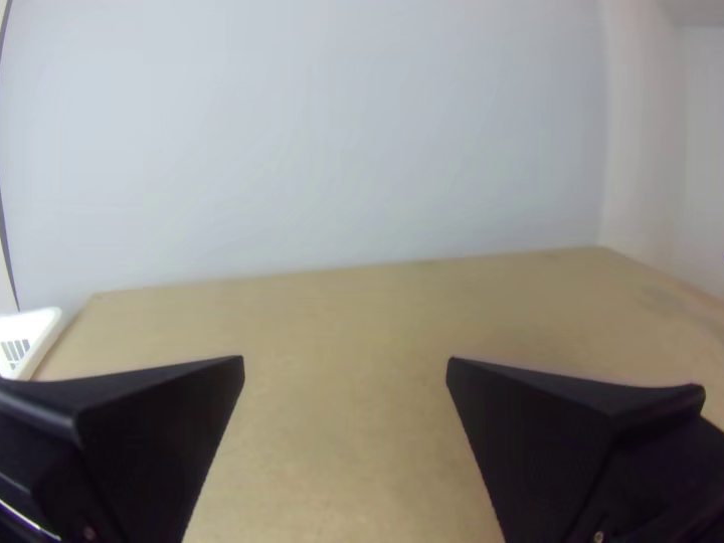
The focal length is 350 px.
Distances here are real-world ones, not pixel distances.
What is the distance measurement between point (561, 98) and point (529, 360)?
0.893 metres

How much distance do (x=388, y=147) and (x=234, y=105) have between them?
342 mm

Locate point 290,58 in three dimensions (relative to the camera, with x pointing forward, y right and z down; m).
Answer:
(0.602, -0.141, -0.436)

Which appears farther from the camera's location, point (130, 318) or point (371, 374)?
point (130, 318)

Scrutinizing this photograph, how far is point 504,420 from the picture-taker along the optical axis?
7.5cm

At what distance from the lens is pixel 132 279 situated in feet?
2.165

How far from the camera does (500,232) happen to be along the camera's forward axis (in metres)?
0.909

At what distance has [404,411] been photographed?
25.7 cm

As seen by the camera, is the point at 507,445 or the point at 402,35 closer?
the point at 507,445

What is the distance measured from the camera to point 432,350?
0.350 m

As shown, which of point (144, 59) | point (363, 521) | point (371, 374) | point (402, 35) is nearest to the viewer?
point (363, 521)

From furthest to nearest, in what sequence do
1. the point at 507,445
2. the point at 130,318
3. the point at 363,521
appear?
the point at 130,318
the point at 363,521
the point at 507,445

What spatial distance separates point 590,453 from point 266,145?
71.6 cm

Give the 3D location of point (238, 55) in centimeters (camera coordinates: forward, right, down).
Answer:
(56.9, -24.1, -43.7)

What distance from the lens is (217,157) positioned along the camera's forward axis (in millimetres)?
635

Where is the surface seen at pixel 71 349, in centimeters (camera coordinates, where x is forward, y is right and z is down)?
(30.0, -34.6, 9.2)

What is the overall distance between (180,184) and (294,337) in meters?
0.470

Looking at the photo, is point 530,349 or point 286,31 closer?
point 530,349

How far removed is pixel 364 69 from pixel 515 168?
18.89 inches

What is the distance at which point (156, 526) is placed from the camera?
4.8 centimetres

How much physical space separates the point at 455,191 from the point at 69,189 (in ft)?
2.986

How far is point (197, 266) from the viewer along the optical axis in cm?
70.1

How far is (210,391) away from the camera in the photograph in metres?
0.081
